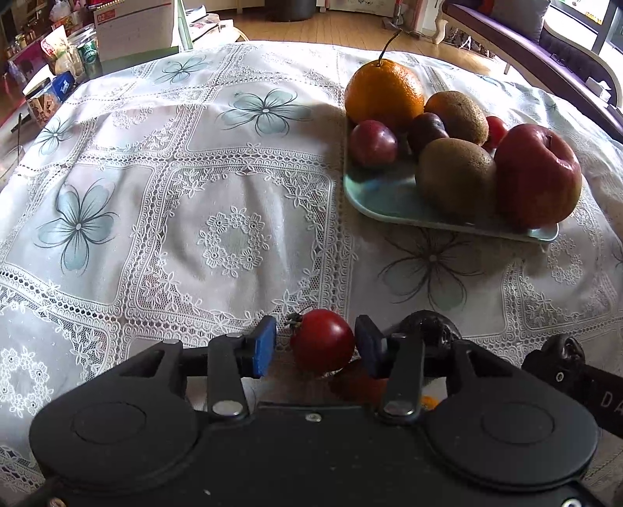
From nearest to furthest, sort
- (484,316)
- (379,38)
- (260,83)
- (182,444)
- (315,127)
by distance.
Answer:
(182,444)
(484,316)
(315,127)
(260,83)
(379,38)

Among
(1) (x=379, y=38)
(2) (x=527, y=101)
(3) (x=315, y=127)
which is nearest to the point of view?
(3) (x=315, y=127)

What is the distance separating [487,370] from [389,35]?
2.211m

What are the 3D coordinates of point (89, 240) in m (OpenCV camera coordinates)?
(-0.165, -0.010, 0.166)

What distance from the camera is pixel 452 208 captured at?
175mm

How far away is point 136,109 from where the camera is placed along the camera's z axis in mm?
219

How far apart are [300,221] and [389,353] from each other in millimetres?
109

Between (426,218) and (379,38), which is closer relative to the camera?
(426,218)

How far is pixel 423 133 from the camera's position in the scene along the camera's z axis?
190mm

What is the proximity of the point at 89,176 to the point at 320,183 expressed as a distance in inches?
7.60

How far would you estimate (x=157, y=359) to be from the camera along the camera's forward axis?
0.081 m

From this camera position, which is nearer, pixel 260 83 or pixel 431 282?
pixel 431 282

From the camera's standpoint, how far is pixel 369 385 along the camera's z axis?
0.129 m

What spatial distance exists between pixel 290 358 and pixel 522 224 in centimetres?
18.7

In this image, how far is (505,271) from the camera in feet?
0.583

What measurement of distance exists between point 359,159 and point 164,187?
0.140 m

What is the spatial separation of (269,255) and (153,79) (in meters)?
0.317

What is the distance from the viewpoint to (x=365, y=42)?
142.4 cm

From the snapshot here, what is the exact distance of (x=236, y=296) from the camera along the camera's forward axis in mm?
167

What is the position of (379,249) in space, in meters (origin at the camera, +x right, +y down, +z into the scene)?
(0.041, -0.003, 0.184)

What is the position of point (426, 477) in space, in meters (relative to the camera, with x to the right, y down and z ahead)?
(0.021, 0.041, 0.039)

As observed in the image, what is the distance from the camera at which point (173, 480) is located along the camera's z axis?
36 mm

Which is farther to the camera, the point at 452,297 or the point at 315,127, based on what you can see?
the point at 315,127
